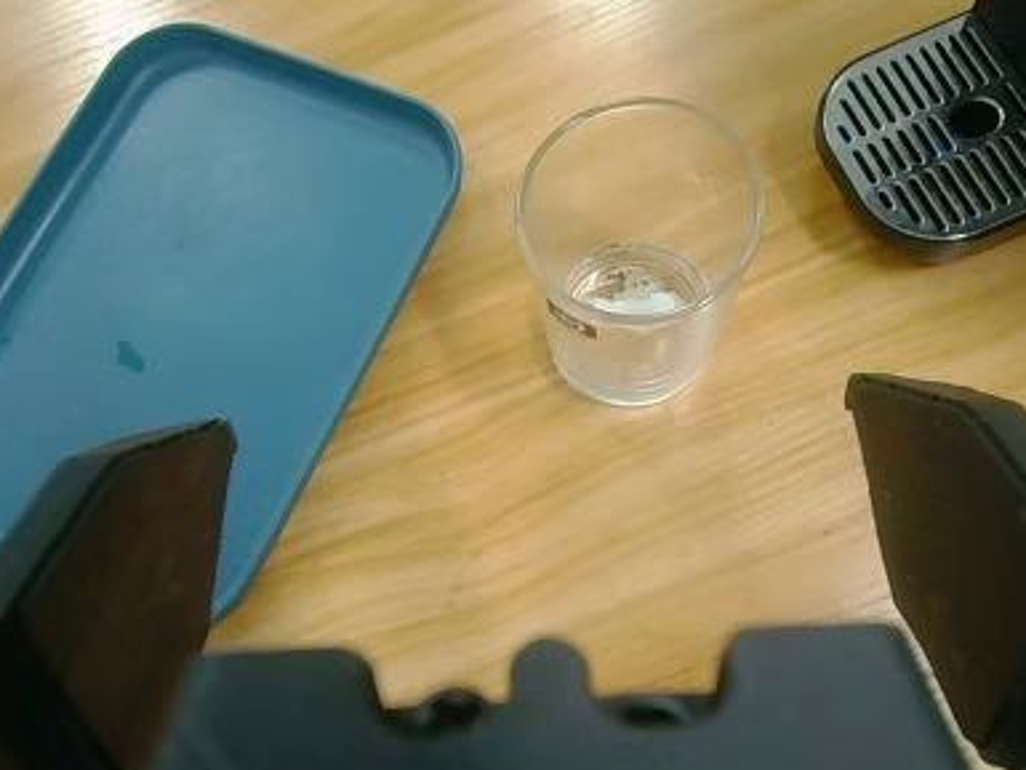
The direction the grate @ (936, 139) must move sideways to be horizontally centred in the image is left.
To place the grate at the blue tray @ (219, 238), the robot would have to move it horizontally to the left in the image.
